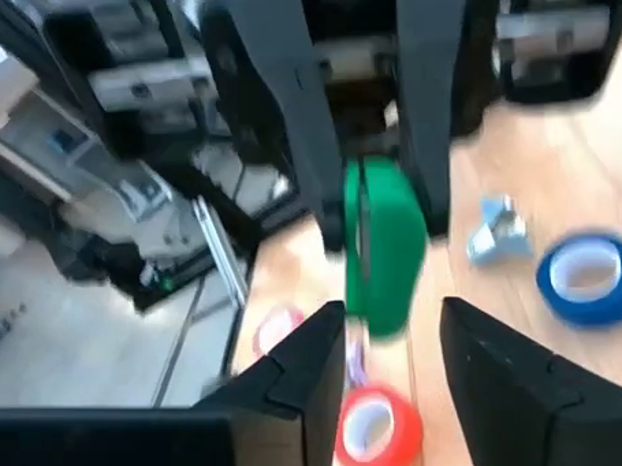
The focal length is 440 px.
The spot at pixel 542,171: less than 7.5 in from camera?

no

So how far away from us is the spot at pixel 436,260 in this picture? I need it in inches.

15.6 in

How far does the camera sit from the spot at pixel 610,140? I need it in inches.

13.7 in

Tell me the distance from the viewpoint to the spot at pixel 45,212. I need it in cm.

67.7 cm

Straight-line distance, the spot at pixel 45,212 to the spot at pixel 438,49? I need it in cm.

70.0 cm

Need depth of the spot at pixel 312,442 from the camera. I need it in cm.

6.4 cm

